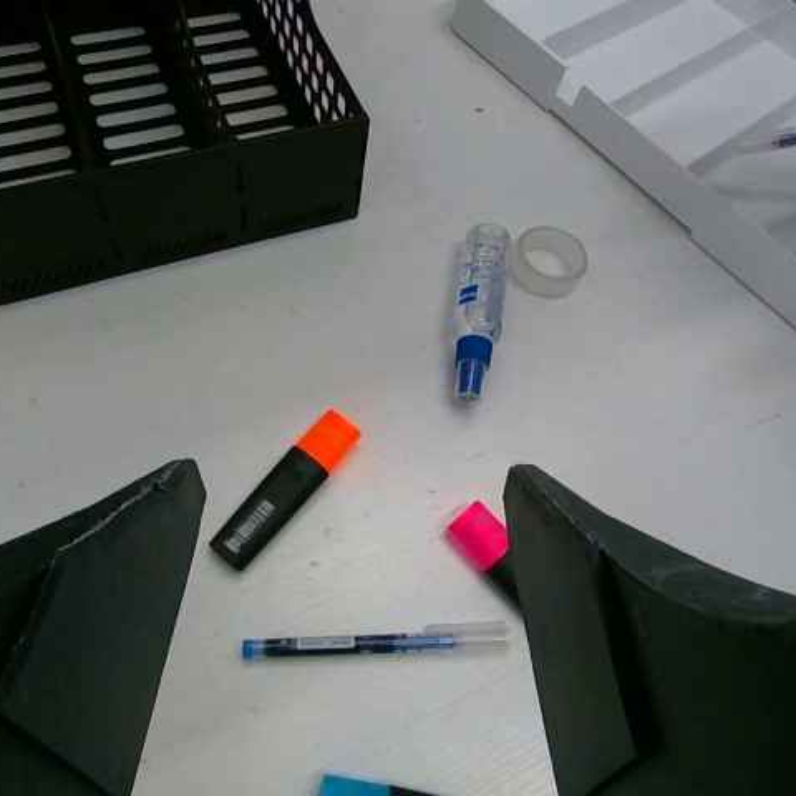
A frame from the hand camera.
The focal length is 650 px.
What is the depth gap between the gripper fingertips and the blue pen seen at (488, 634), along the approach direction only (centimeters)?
4.6 cm
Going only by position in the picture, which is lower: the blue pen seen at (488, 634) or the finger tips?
the blue pen seen at (488, 634)
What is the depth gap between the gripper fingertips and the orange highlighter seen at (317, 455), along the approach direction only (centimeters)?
13.1 cm
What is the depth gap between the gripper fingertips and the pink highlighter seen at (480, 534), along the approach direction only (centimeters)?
9.1 cm
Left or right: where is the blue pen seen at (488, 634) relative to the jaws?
right
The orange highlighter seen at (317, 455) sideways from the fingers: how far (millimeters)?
left: 28 mm
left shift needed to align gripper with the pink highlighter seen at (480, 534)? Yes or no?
no
